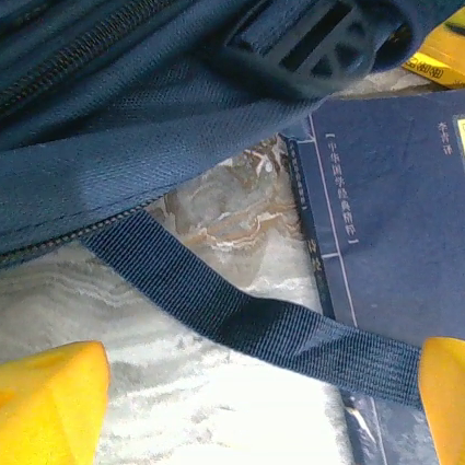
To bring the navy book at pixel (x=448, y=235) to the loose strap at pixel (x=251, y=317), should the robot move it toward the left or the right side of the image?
left
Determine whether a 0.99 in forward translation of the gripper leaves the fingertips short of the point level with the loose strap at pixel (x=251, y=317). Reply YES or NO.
YES
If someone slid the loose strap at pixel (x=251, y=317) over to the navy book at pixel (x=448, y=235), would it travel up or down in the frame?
up
